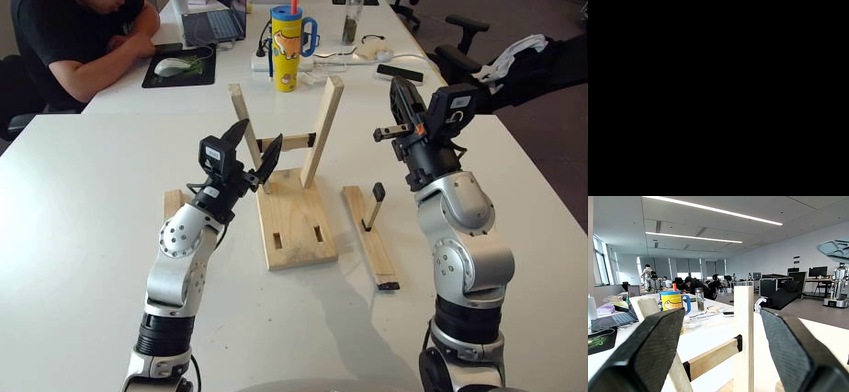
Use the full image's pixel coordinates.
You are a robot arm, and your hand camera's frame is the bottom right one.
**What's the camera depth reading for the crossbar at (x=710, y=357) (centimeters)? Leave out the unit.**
17.9

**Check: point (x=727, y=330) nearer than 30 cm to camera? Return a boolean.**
False

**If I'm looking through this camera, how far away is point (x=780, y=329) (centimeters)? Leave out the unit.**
6.8

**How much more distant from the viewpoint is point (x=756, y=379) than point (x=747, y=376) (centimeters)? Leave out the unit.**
8.6

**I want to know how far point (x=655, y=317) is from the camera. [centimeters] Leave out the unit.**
7.1

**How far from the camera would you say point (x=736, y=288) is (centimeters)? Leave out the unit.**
23.6

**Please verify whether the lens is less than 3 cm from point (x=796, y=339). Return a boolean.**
False

